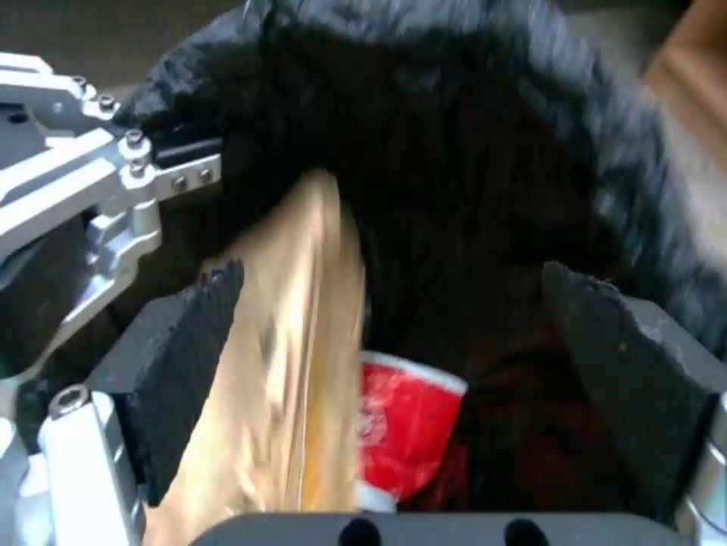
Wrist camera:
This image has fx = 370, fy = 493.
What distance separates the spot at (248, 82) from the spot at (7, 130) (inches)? 3.1 in.
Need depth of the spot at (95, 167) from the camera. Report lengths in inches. 4.4 in.
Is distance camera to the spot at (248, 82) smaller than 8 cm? Nope.
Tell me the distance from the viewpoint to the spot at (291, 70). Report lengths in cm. 16.1 cm.
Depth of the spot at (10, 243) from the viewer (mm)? 97 mm.
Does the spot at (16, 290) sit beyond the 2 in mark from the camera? Yep.
